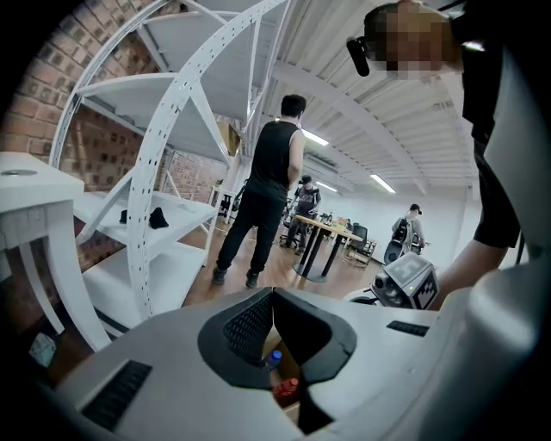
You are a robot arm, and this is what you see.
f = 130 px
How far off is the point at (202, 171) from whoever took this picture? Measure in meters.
About 1.92 meters

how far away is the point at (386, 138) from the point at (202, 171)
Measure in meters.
About 3.57 meters

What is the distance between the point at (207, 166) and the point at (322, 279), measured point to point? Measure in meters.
About 2.61 meters

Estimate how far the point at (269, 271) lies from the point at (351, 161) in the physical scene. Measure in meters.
About 4.14 meters

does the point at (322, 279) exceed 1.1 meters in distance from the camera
Yes

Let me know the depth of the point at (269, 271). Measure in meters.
About 1.53 meters

